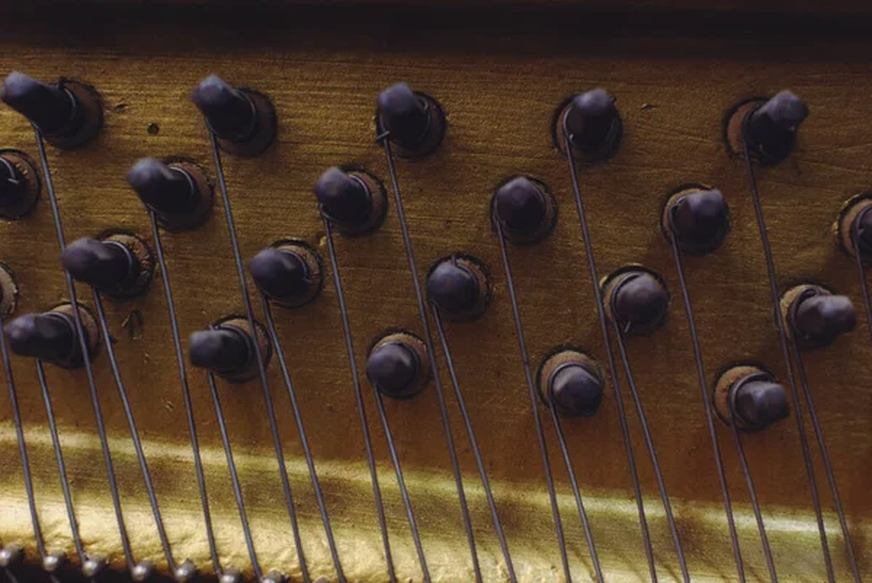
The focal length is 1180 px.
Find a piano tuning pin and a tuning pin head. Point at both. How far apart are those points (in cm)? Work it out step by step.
Piano tuning pin: pixel (111, 263), depth ≈ 19.1 cm
Tuning pin head: pixel (773, 127), depth ≈ 18.2 cm
Gap across the image ≈ 10.7 cm
Depth gap = 19.1 - 18.2 = 0.9 cm
Total distance = √(gap across the image² + depth gap²) = √(10.7² + 0.9²) = 10.7 cm
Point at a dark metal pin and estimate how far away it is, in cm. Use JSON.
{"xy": [172, 192], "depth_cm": 19.0}
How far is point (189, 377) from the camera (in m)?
0.203
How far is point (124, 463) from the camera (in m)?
0.204
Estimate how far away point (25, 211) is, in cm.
20.4
